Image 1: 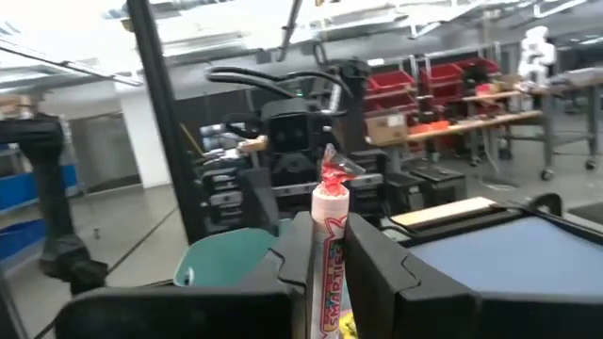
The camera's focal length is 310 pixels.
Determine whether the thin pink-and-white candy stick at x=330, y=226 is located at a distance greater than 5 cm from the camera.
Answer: yes
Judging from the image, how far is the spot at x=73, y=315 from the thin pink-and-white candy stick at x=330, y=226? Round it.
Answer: ~7 cm
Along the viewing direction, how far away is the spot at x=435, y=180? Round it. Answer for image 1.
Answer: ~221 cm
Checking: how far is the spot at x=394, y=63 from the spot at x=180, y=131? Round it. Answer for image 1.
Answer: ~467 cm
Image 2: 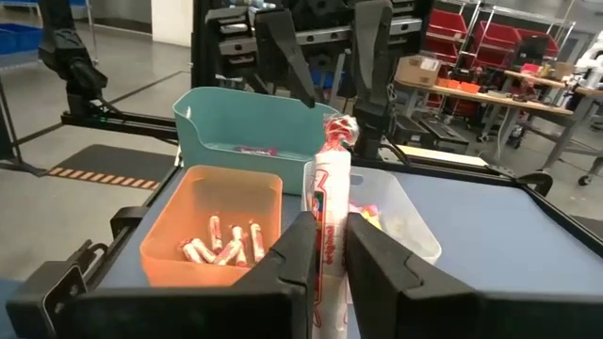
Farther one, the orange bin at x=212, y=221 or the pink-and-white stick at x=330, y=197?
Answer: the orange bin
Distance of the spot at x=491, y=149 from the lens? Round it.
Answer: ~358 cm
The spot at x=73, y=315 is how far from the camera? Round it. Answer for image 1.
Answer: ~4 cm
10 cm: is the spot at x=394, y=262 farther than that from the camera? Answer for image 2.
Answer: no
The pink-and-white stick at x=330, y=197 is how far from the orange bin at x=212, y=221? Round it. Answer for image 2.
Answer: ~34 cm
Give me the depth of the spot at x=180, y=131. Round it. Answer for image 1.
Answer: ~57 cm
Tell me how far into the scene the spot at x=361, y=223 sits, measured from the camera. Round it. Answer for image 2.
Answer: ~9 cm
